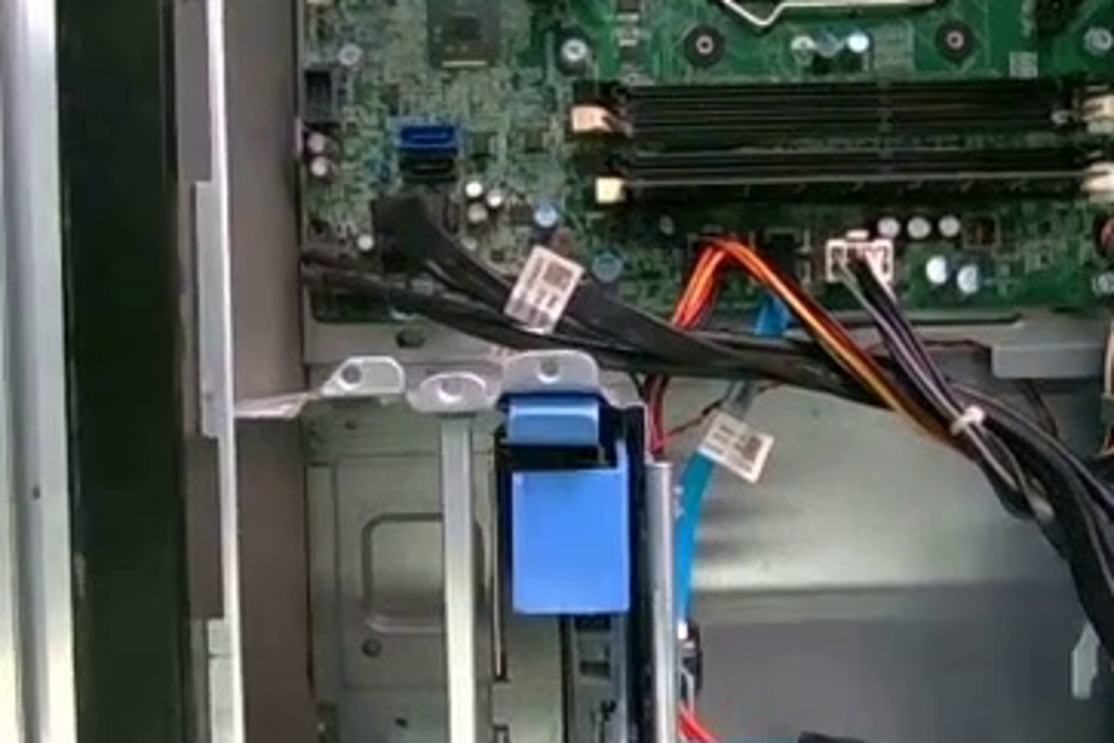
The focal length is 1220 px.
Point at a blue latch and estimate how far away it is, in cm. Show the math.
Location: (572, 538)
Edge pixels: (566, 393), (573, 614)
Size in pixels = √((573 - 566)² + (614 - 393)²) = 221 px
True size ≈ 4.0 cm
Distance = focal length × true size / size in pixels = 1220 × 4.0 / 221 = 22.1 cm
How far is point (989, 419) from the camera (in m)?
0.309
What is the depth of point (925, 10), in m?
0.359
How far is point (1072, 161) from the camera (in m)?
0.351
